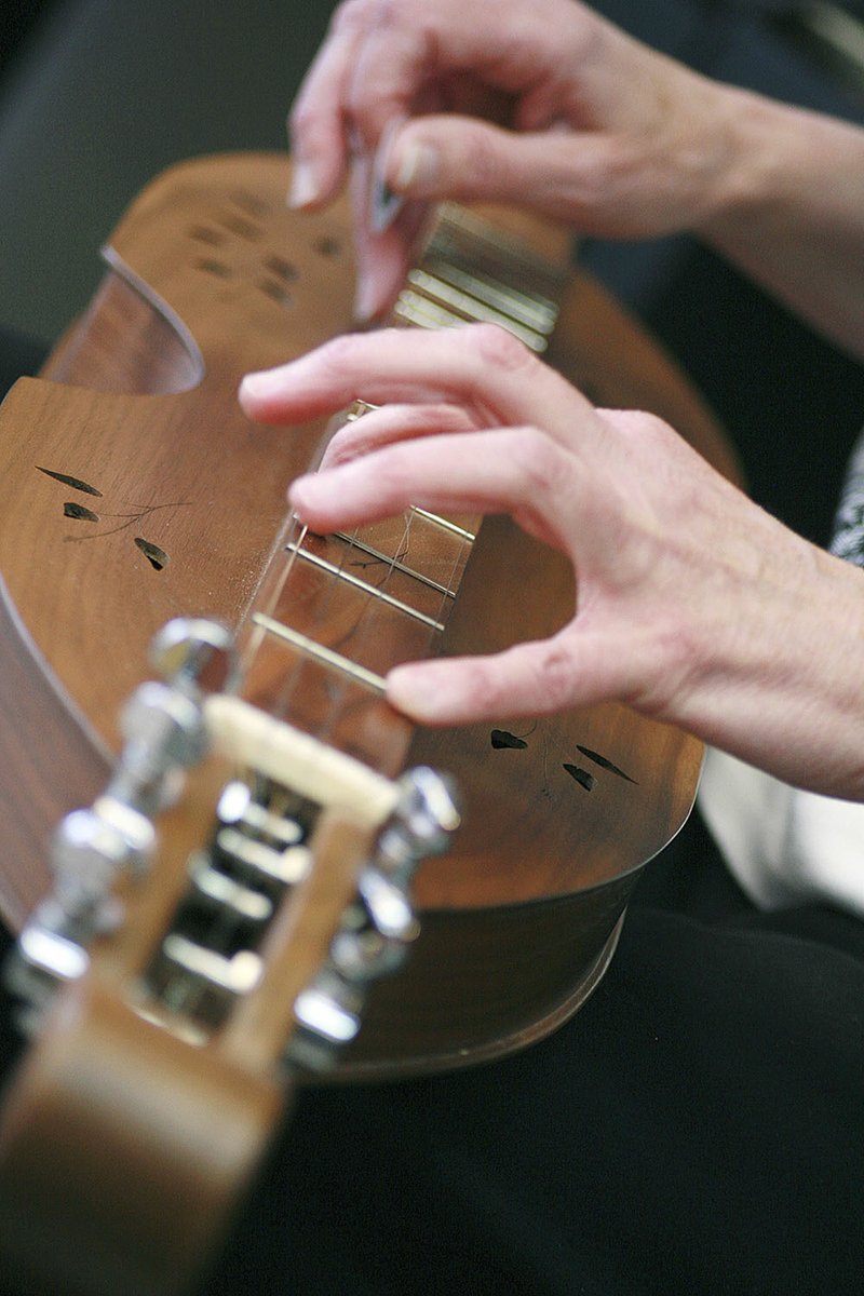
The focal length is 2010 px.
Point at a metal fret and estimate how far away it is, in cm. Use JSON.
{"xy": [365, 585], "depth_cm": 45.2}
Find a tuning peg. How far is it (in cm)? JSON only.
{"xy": [194, 655], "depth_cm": 37.5}
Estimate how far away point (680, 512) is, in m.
0.443
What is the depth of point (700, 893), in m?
0.577
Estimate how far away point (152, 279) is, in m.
0.587
